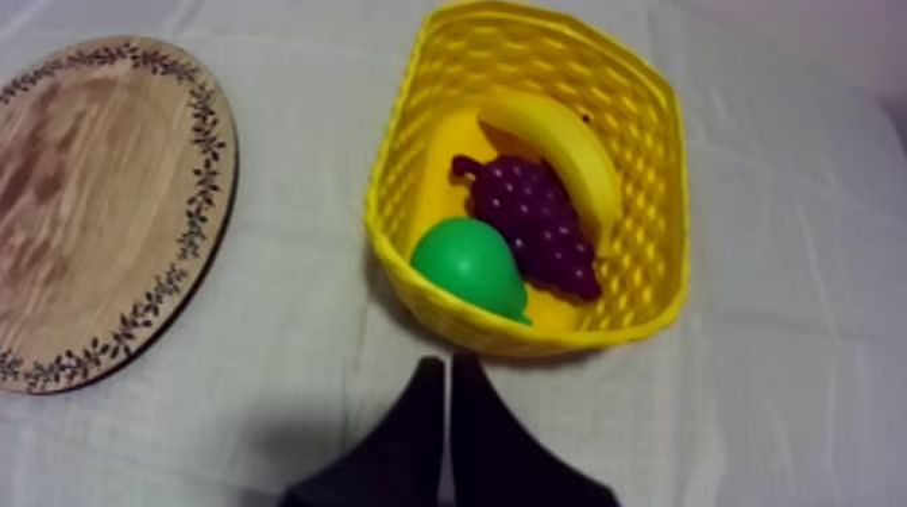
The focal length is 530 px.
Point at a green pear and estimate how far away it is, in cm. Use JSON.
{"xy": [467, 263], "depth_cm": 28.8}
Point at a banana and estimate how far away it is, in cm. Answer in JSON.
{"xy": [560, 147], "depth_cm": 32.1}
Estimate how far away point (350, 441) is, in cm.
29.5
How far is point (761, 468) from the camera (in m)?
0.338
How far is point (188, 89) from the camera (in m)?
0.348
